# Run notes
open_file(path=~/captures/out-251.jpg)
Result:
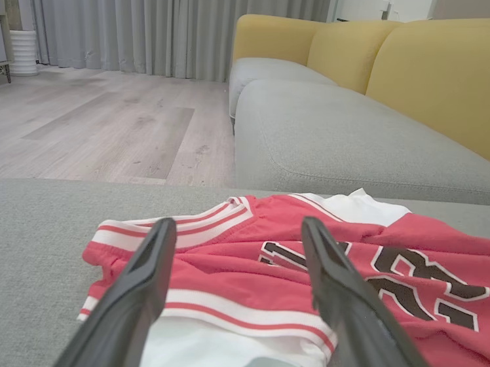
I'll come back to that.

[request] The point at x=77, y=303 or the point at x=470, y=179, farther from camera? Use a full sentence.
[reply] Of the point at x=77, y=303 and the point at x=470, y=179, the one sitting further away is the point at x=470, y=179.
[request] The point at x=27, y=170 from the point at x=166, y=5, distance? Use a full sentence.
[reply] Measured point to point, the point at x=27, y=170 and the point at x=166, y=5 are 270.4 centimeters apart.
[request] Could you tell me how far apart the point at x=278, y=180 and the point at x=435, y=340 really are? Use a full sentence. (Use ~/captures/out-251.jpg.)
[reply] The actual distance between the point at x=278, y=180 and the point at x=435, y=340 is close to 42.4 centimeters.
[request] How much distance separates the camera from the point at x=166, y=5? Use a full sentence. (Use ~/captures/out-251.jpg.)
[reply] The estimated depth of the point at x=166, y=5 from the camera is 324.3 centimeters.
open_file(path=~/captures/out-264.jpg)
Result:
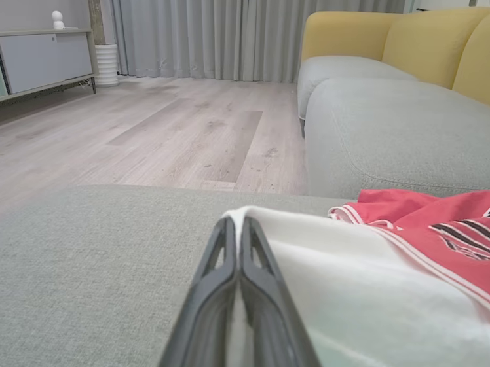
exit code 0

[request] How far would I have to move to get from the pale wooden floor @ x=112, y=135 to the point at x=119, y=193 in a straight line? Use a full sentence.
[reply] From the pale wooden floor @ x=112, y=135 to the point at x=119, y=193 it is 149.3 centimeters.
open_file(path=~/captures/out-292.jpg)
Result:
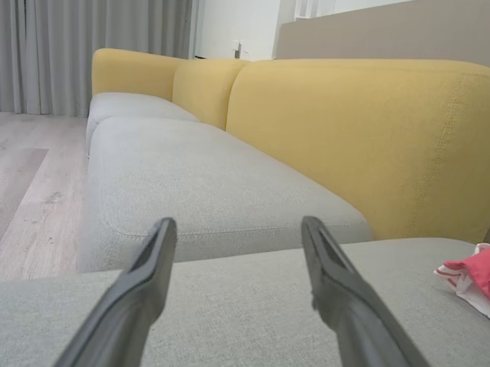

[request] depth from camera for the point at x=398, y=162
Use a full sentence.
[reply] The camera is separated from the point at x=398, y=162 by 68.6 centimeters.
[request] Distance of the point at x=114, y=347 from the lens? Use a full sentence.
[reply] The camera is separated from the point at x=114, y=347 by 6.0 centimeters.
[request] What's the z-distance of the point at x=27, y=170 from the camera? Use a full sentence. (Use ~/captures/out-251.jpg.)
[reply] From the lens, the point at x=27, y=170 is about 116.6 centimeters away.
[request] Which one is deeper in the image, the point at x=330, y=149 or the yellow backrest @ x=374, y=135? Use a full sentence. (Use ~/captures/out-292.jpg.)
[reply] Between the yellow backrest @ x=374, y=135 and the point at x=330, y=149, the greater distance from the camera belongs to the point at x=330, y=149.
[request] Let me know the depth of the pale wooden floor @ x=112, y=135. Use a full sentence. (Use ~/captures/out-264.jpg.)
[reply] Seen from the camera, the pale wooden floor @ x=112, y=135 lies at a depth of 174.2 centimeters.
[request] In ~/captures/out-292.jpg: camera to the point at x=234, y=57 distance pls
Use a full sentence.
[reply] The point at x=234, y=57 lies at roughly 230.6 centimeters from the camera.
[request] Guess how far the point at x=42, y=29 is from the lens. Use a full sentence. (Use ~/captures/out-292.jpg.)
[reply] Measured from the camera, the point at x=42, y=29 is 287.6 centimeters away.
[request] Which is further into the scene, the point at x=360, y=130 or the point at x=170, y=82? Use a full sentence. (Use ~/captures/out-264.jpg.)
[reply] From the camera's viewpoint, the farther of the point at x=360, y=130 and the point at x=170, y=82 is the point at x=170, y=82.
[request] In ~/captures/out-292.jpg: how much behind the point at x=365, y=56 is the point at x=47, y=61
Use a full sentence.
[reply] The point at x=47, y=61 is more remote from the camera than the point at x=365, y=56 by 175.7 centimeters.
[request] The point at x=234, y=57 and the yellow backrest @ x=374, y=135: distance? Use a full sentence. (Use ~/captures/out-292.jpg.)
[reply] distance from the point at x=234, y=57 to the yellow backrest @ x=374, y=135 is roughly 178.2 centimeters
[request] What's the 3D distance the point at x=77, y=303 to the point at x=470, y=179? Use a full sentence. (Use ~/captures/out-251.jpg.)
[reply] Between the point at x=77, y=303 and the point at x=470, y=179, the distance is 68.9 centimeters.
